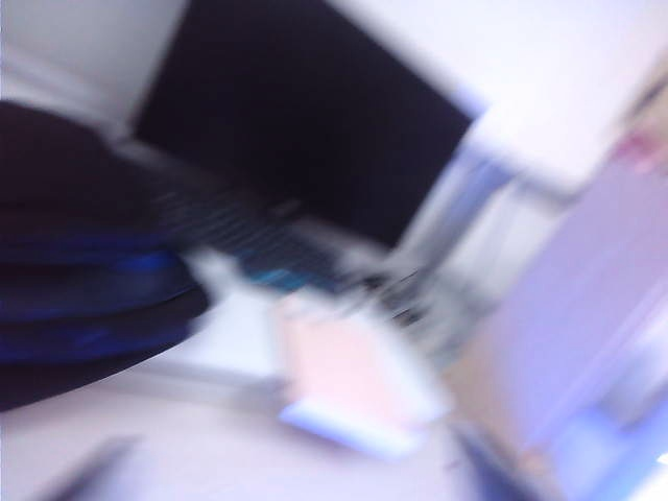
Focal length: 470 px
> Compare the depth of the point at x=447, y=261 and the point at x=255, y=55. Which is farther?
point at x=447, y=261
> Compare the depth of the point at x=509, y=142 and the point at x=79, y=103. Which is farther?
point at x=509, y=142
> Compare the depth of the point at x=466, y=303 and the point at x=273, y=147. Which is farther?
point at x=466, y=303
> How far are the point at x=447, y=261 and the point at x=466, y=303 from each other (inches)?
5.0
> How far back from the lens is the point at x=48, y=267 (inches)?
13.4
